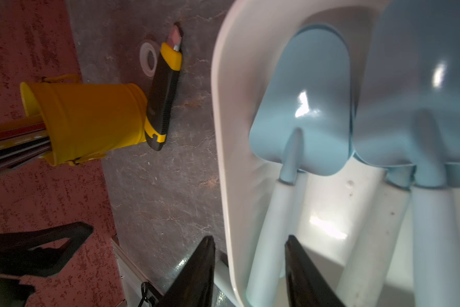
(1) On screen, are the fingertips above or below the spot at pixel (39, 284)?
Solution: In the photo, the fingertips are above the spot at pixel (39, 284).
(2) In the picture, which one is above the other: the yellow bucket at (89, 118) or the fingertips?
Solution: In the picture, the yellow bucket at (89, 118) is above the fingertips.
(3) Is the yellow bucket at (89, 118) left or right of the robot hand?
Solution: Easy: left.
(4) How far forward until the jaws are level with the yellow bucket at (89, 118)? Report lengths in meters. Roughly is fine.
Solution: Something like 0.15 m.
